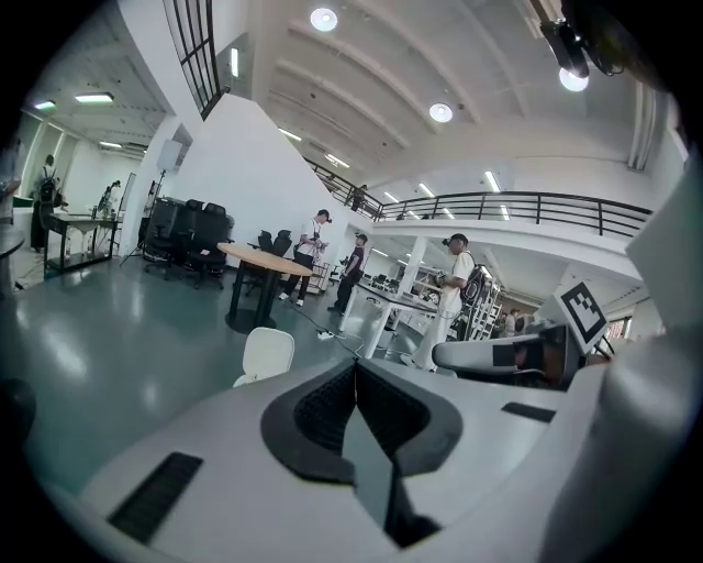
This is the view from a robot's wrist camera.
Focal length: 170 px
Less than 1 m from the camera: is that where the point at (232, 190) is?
no

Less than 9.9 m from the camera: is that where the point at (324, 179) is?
yes

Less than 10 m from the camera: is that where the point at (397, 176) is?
yes

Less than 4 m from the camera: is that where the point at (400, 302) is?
yes

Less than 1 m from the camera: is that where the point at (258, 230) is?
no

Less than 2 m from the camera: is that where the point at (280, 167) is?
no

